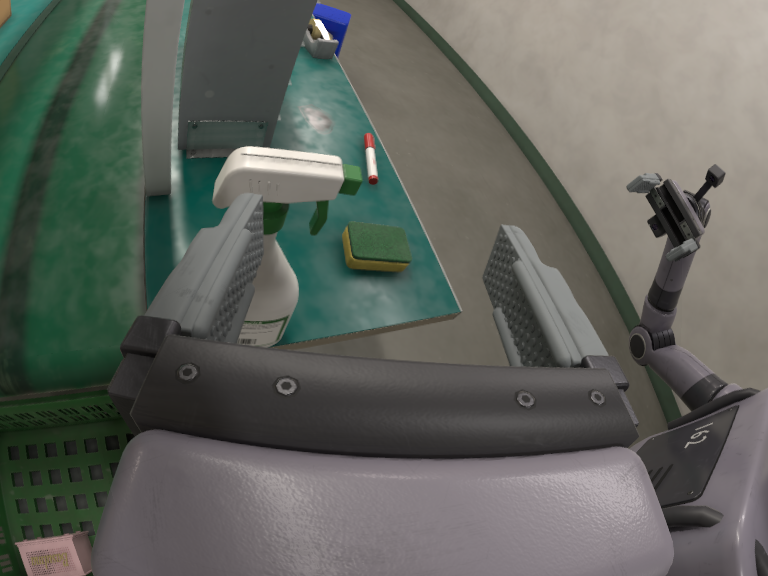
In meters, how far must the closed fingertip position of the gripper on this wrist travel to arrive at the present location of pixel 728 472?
0.341

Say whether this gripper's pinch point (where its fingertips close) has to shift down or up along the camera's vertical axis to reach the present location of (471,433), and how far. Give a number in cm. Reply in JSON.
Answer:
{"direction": "down", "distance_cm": 4.4}

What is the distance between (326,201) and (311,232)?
3.7 centimetres

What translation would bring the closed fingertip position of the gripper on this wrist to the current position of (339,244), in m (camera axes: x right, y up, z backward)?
(-0.065, 0.044, -0.409)

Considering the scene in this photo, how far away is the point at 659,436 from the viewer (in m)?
0.400

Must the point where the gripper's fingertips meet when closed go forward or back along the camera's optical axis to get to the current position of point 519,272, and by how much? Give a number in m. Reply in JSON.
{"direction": "back", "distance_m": 0.028}

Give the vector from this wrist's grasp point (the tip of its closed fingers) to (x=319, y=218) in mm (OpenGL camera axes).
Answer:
(-46, 31, -124)

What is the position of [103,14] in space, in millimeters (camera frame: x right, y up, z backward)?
(-757, 738, -633)

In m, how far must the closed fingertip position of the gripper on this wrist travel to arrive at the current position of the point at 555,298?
0.073

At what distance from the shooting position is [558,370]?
7.3 centimetres

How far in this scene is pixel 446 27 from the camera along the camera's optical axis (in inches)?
128.46

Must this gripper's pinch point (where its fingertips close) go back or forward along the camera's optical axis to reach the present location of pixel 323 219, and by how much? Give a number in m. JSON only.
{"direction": "forward", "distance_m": 0.125}

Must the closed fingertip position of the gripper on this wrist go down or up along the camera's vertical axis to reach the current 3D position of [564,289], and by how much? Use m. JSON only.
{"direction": "down", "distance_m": 0.021}

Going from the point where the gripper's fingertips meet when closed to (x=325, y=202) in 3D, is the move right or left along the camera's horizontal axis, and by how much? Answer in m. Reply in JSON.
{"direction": "left", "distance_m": 0.040}

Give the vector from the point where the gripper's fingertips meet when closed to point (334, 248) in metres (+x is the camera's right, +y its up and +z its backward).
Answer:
(-0.071, 0.038, -0.402)

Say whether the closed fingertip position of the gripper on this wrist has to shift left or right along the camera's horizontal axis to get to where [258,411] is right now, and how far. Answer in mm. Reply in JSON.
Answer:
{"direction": "left", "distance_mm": 18}

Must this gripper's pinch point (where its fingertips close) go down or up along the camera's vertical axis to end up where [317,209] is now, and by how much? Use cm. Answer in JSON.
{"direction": "up", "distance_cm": 3.6}

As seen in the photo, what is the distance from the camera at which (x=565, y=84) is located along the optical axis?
7.645 feet
